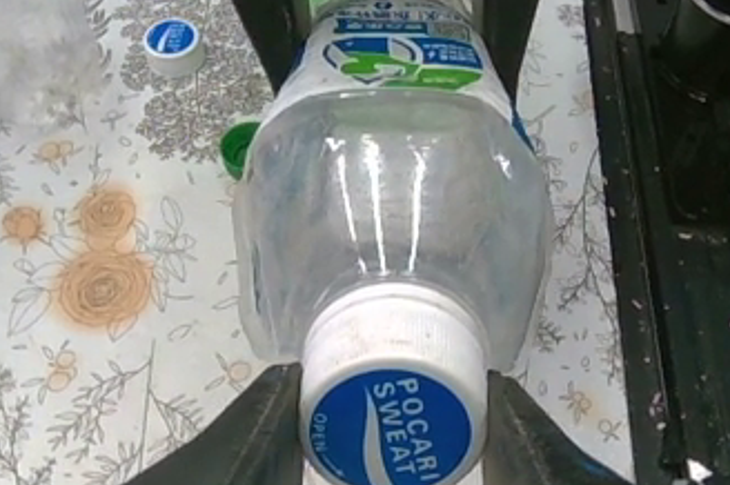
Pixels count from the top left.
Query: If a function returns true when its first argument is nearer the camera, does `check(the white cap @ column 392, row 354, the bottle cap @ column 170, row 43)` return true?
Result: Yes.
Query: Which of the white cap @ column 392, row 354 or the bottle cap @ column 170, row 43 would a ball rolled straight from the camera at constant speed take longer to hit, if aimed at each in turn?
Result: The bottle cap.
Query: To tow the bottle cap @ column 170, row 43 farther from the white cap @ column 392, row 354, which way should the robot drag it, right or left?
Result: Left.
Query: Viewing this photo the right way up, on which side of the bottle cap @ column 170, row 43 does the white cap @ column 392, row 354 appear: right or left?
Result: Right.
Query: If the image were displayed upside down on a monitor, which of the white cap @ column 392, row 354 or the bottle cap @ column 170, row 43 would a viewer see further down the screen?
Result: The bottle cap.
